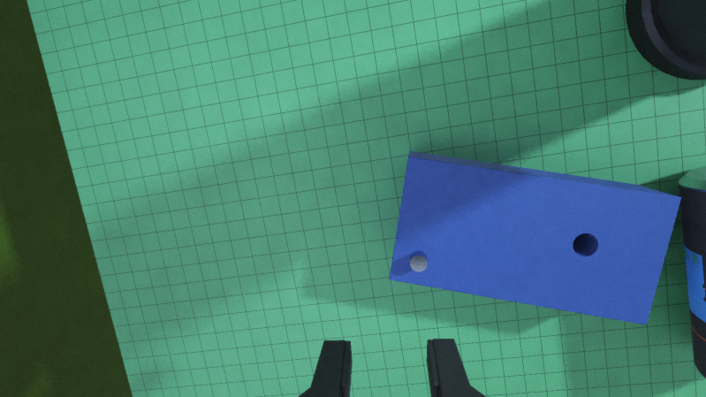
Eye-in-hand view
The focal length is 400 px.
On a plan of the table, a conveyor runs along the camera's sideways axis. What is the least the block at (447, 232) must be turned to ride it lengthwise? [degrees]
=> 8 deg.
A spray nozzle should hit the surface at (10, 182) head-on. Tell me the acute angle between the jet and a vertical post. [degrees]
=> 90 deg.
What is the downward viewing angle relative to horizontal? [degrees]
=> 76 deg.
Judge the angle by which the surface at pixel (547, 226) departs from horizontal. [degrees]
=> 0 deg.
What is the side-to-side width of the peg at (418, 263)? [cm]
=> 0.9 centimetres.
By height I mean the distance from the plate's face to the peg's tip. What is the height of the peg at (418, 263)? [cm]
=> 0.8 centimetres.
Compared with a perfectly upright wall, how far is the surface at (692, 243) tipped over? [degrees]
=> 3 deg.
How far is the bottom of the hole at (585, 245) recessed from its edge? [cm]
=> 2.3 centimetres.
